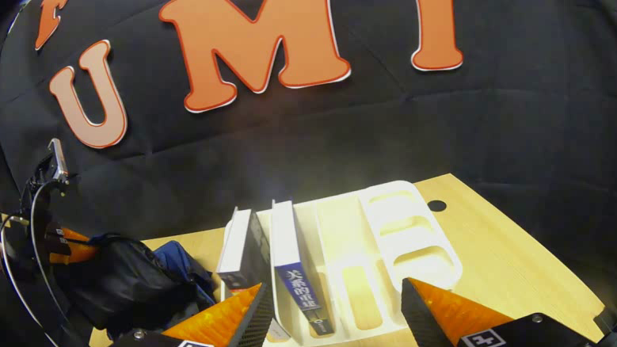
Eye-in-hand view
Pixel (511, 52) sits 472 mm from the camera.
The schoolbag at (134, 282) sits 319 mm from the camera.
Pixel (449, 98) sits 552 mm from the camera.
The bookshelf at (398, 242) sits 349 mm from the camera.
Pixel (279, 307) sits 295 mm from the camera.
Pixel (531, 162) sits 629 mm from the camera.
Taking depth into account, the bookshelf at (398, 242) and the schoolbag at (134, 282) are 443 mm apart.
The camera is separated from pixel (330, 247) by 489 mm.
